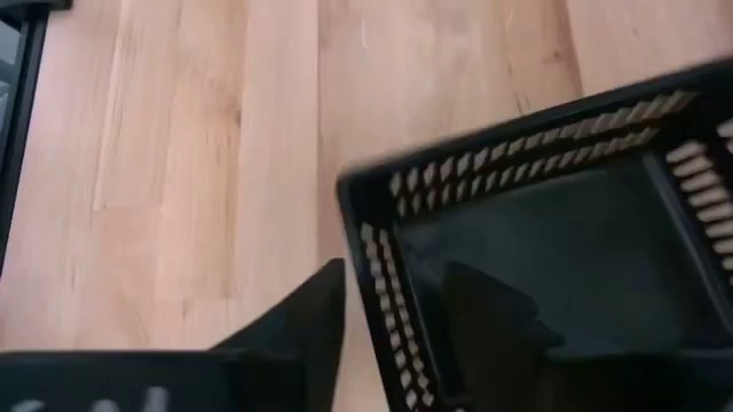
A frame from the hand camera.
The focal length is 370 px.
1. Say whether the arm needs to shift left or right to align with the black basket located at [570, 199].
Confirmed: right.
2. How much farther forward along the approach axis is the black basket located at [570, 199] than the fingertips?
Roughly 6.3 cm.
